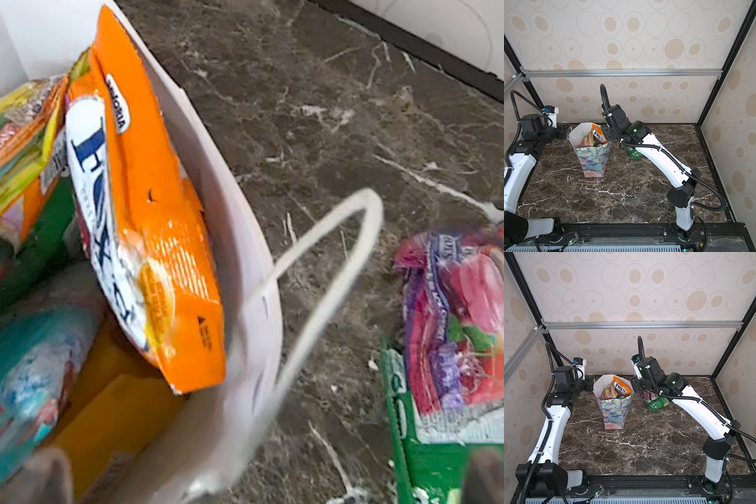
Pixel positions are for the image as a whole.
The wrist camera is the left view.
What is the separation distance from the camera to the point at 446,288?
0.445 metres

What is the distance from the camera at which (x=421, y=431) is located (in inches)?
16.97

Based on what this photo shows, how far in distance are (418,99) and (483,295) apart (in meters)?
0.178

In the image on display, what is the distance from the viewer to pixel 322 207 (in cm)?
50.0

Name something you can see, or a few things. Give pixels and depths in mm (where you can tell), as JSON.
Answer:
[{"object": "green packet", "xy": [428, 493], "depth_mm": 418}, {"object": "loose white cord handle", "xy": [302, 346]}]

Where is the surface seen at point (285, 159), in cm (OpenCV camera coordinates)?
(2.6, -7.0, 51.1)

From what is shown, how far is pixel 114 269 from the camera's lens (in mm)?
236

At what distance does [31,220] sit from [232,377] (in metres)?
0.103

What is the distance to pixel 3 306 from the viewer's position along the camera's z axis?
0.894ft

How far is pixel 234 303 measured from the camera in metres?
0.230

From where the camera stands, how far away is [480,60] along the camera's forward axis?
572mm

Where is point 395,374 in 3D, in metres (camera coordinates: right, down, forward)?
(0.095, 0.071, 0.450)

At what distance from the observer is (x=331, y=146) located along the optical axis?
517mm

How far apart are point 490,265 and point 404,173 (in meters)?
0.103

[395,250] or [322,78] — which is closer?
[395,250]

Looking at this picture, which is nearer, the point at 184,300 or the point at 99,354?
the point at 184,300

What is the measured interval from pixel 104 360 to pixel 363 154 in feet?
1.019

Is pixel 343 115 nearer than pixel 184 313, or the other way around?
pixel 184 313
